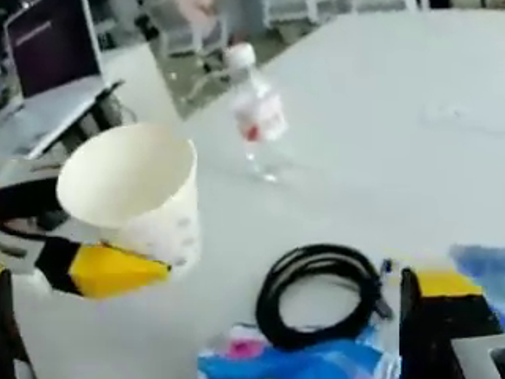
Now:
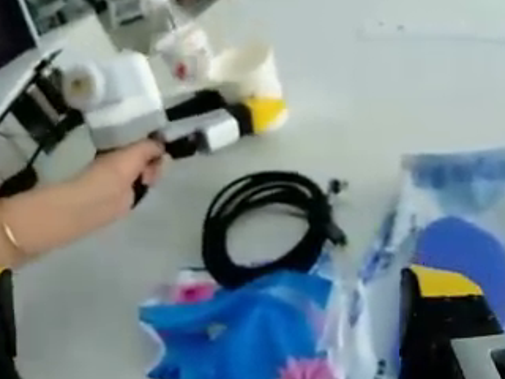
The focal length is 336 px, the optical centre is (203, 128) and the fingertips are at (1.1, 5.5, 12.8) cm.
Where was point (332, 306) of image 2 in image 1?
[378, 374]
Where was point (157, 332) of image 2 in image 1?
out of view
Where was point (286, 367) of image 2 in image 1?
out of view
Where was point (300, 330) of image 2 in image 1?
out of view
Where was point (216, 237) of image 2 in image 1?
[271, 300]
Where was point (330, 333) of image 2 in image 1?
out of view
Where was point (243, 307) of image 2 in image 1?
[297, 367]
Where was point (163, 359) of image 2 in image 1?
out of view
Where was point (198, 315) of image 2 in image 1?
[254, 370]
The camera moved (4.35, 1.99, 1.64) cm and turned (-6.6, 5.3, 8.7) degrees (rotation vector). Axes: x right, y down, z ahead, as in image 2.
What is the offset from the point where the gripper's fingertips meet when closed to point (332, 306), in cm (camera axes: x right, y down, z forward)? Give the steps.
Same point in image 1: (378, 374)
Lens distortion: too large to triangulate
Estimated depth ≈ 15.1 cm
Right of the camera ≈ 6.9 cm
Down from the camera ≈ 9.5 cm
Offset = (right, down, depth) - fingertips = (6.9, 9.5, 15.1) - (1.1, 5.5, 12.8) = (5.8, 4.0, 2.3) cm
If I closed now, would that point be between the fingertips? no
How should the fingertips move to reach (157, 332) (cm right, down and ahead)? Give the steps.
Same point in image 1: out of view, so can't triangulate
Estimated depth ≈ 19.5 cm
Right of the camera ≈ -3.1 cm
Down from the camera ≈ 13.8 cm
Offset = (right, down, depth) - fingertips = (-3.1, 13.8, 19.5) - (1.1, 5.5, 12.8) = (-4.2, 8.3, 6.7) cm
If I closed now, would that point be between the fingertips? no
